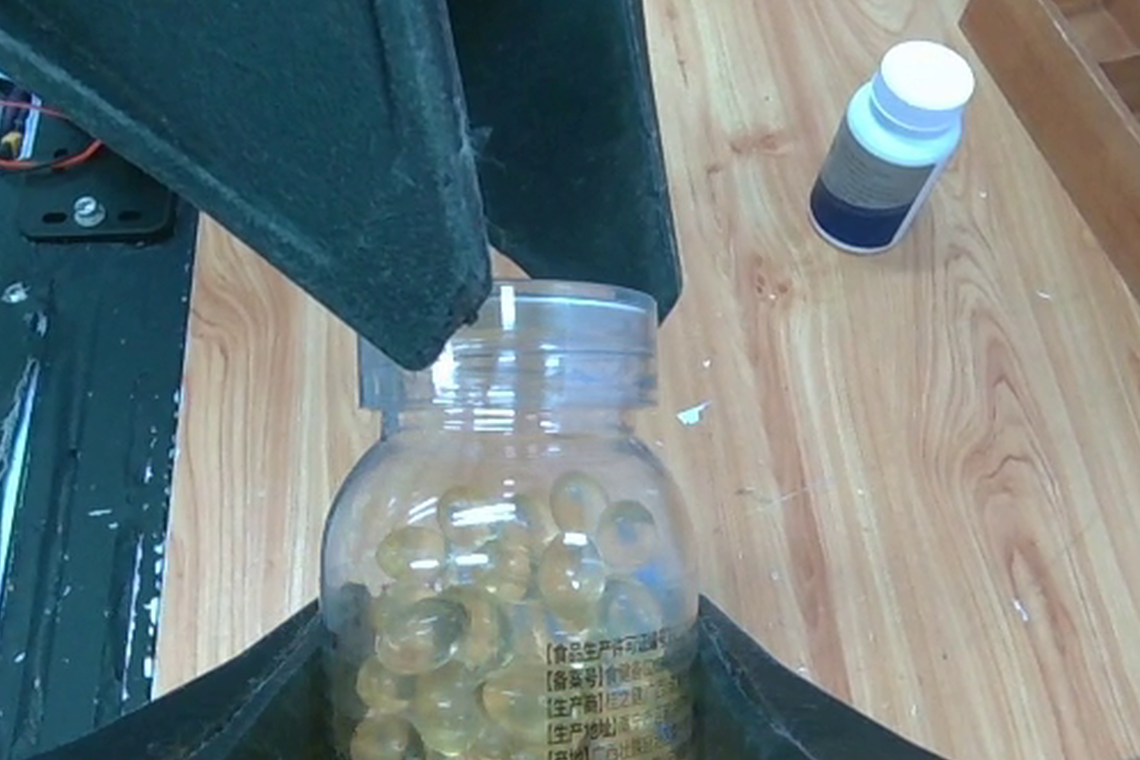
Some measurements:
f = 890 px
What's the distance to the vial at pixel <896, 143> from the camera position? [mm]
377 millimeters

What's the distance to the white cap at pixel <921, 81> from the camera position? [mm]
363 millimeters

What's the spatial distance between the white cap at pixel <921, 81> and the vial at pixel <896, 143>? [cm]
2.5 centimeters

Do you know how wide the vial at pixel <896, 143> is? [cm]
4.7 centimeters

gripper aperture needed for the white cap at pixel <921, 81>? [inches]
1.5 inches

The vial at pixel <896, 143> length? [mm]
96 millimeters

